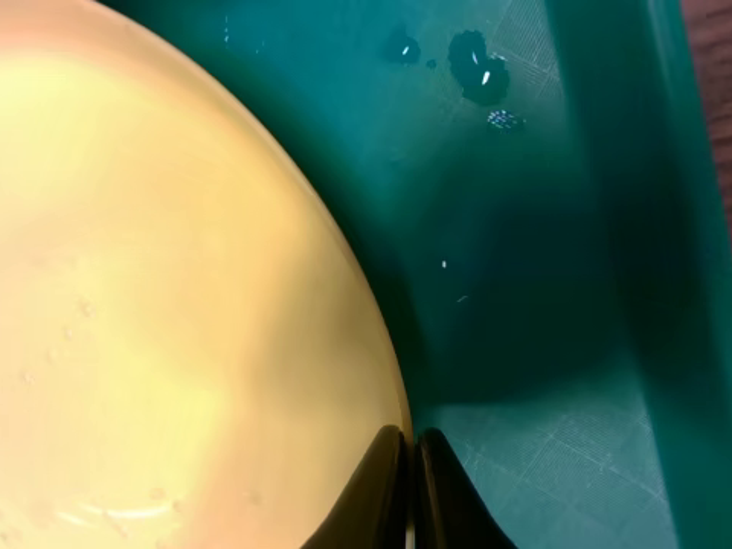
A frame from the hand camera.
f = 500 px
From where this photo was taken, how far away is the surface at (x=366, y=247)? 107 mm from the camera.
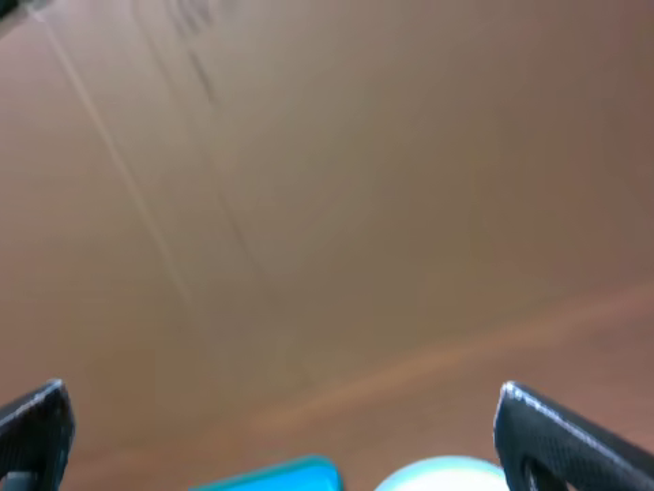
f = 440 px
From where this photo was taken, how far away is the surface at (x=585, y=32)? 638 mm from the camera.
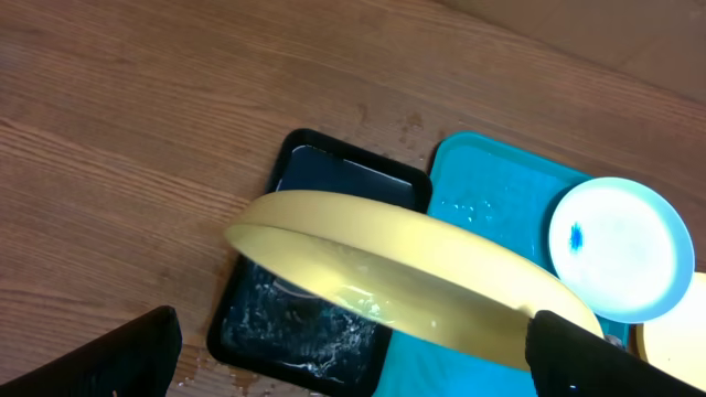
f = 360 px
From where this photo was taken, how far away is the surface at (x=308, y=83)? 478 mm from the camera.
